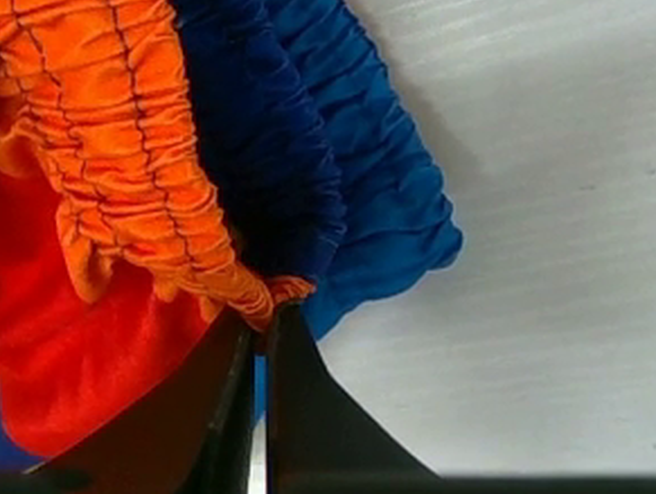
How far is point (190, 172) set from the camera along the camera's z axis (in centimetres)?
13.9

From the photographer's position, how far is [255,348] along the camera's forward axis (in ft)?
0.412

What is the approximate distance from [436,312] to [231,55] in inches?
3.00

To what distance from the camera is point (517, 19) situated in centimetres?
15.7

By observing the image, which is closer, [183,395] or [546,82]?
[183,395]

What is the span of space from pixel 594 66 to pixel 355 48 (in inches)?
1.71

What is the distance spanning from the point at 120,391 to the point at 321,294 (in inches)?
1.72

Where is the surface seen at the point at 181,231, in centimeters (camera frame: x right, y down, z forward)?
(-2.4, -0.3, 14.1)

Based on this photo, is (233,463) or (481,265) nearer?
(233,463)

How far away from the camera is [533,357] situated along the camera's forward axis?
196 mm

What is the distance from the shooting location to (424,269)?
0.576 feet

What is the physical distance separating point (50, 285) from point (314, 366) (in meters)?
0.082

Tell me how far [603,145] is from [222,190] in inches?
2.83

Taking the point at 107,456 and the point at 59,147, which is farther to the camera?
the point at 59,147

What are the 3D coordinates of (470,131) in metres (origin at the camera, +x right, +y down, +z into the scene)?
(0.027, -0.022, 0.170)

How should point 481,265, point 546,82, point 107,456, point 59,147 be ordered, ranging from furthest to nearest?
point 481,265, point 546,82, point 59,147, point 107,456

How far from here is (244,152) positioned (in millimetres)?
154

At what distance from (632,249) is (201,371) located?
0.341 ft

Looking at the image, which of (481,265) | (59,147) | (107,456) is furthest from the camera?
(481,265)

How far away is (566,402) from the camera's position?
0.201m

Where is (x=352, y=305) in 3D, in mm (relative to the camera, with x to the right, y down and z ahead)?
(5, 12, 180)

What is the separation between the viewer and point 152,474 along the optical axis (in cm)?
7.7

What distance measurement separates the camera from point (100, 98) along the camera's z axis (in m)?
0.135
